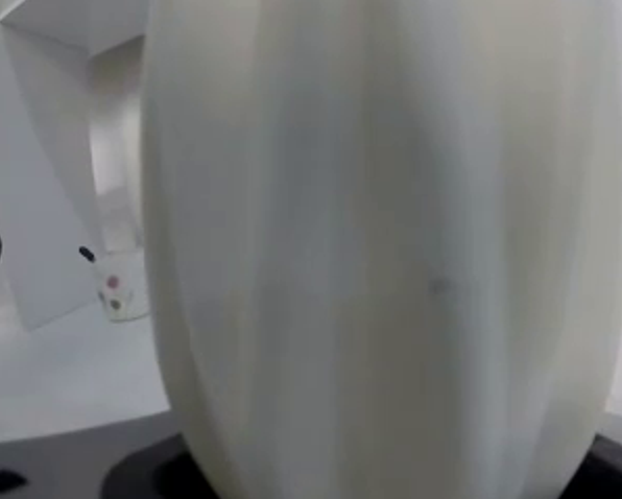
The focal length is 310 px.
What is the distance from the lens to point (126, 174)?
2.255 feet

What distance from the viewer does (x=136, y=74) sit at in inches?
24.93

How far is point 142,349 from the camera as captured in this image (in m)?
0.412

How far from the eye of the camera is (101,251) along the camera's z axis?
0.747 m

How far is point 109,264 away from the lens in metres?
0.428

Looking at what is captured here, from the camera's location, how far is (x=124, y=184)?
2.277ft

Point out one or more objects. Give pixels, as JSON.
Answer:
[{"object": "vase", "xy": [385, 209]}]

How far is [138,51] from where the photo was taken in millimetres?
619
